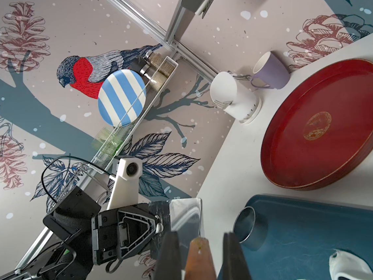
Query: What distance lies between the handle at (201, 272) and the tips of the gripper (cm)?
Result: The gap from the gripper tips to the handle at (201, 272) is around 2.1 cm.
